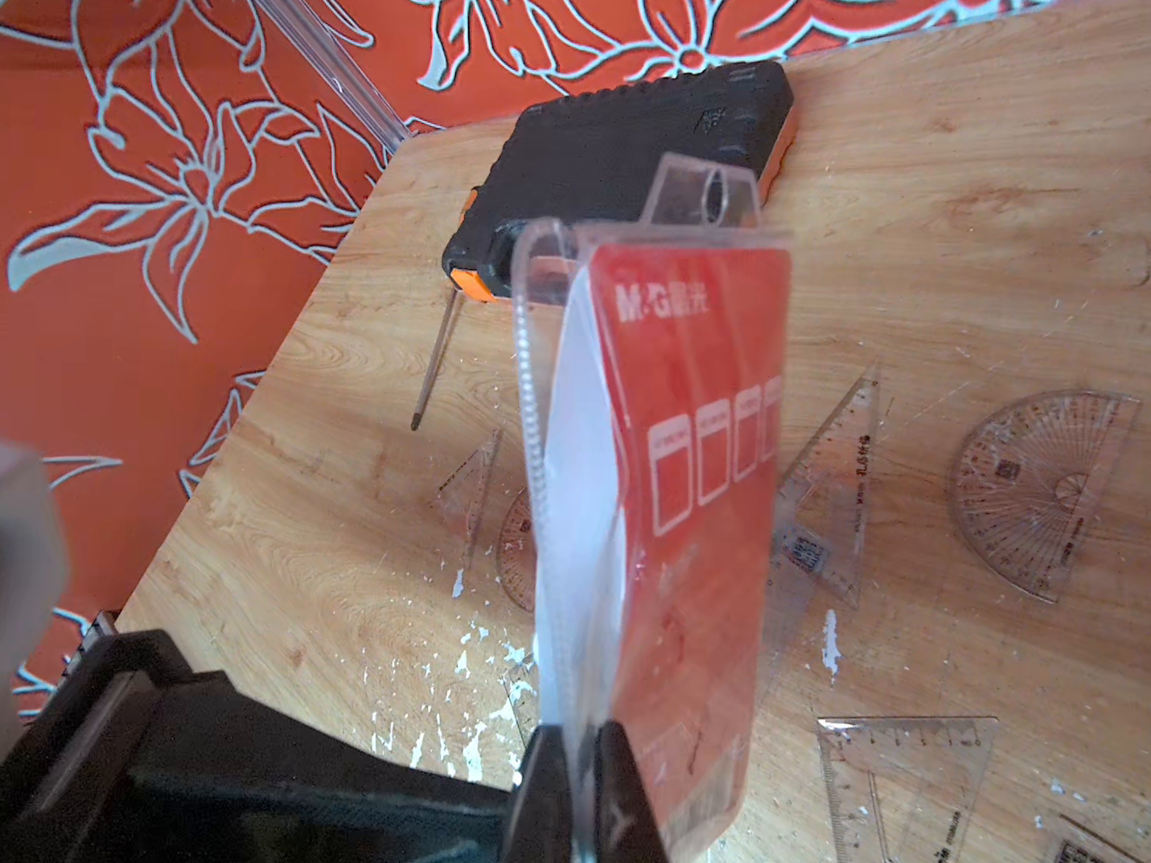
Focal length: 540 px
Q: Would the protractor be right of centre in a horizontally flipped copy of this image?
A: no
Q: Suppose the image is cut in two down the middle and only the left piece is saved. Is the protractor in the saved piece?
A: no
